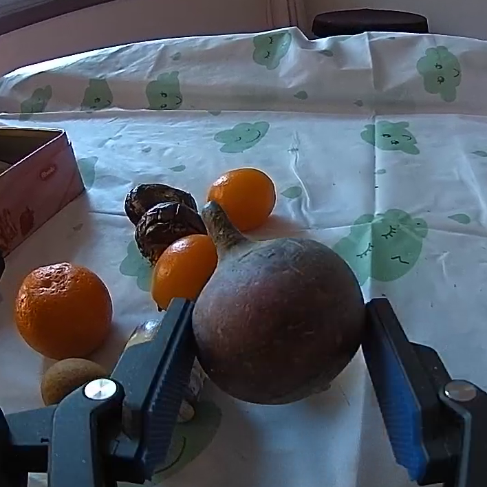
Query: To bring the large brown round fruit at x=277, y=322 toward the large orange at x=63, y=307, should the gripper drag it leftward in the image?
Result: Yes.
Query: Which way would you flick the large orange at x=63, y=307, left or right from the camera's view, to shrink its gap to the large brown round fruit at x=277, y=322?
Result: Right.
